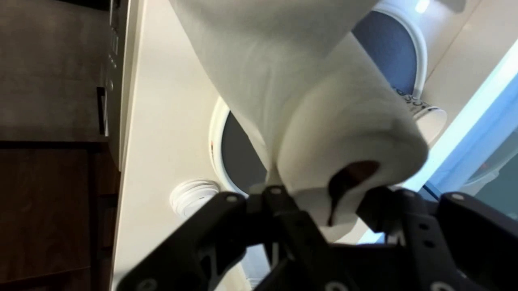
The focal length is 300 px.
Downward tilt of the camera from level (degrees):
44
